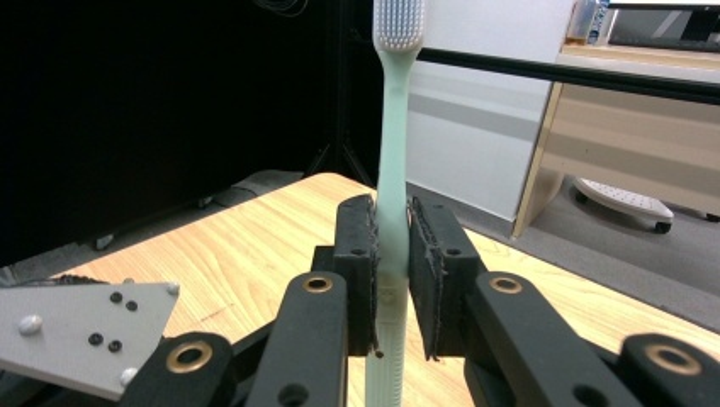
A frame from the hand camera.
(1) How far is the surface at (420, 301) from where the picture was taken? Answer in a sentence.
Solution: I'd estimate 0.09 metres.
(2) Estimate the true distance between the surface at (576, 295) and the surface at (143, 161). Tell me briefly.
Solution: Close to 1.32 metres.
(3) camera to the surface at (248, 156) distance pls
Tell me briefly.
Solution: Approximately 1.52 metres.
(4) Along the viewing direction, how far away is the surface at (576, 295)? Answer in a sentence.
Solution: I'd say 0.35 metres.
